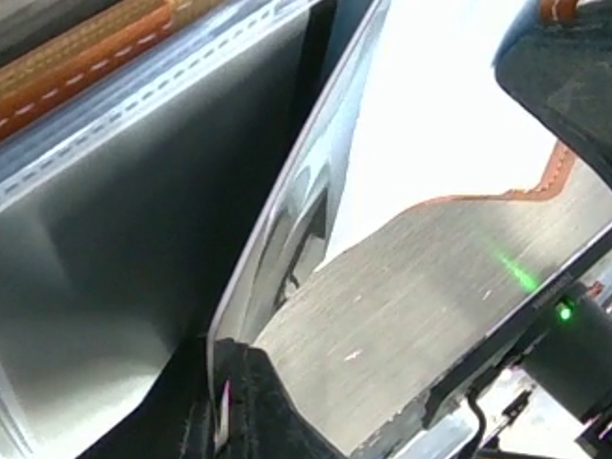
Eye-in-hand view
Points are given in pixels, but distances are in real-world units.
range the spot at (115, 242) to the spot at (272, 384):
1.2 in
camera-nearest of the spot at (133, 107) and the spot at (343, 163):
the spot at (133, 107)
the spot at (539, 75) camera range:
6.1 in
